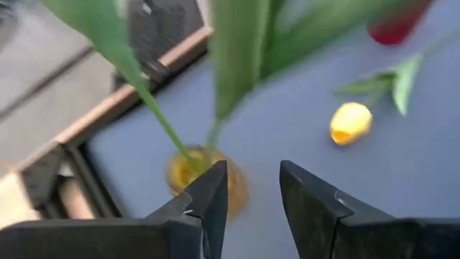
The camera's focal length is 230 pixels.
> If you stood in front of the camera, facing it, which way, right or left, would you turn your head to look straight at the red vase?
Left.
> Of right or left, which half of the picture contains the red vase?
Right.
